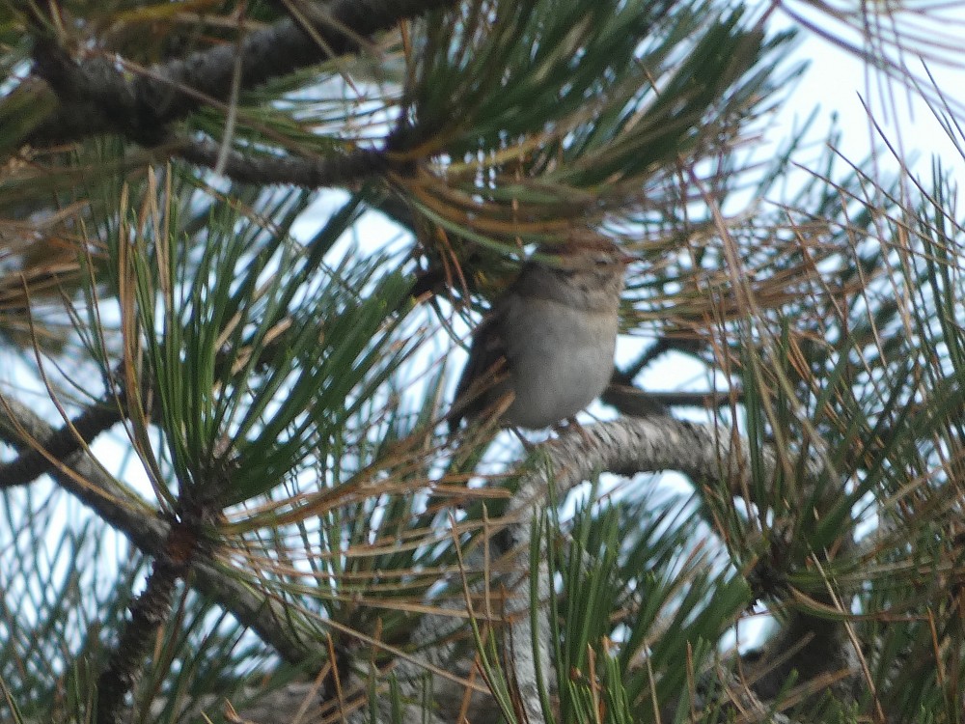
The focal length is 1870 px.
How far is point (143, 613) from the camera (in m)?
0.493
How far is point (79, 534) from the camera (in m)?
0.611
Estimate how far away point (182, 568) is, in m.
0.491
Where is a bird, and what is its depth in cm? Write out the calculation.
Position in the image: (547, 338)
Edge pixels: (453, 431), (613, 241)
Span in the image = sqrt((613 - 453)^2 + (431 - 241)^2) = 248 px
True span ≈ 10.0 cm
Depth = focal length * true span / span in the image = 1870 * 10.0 / 248 = 75.4 cm
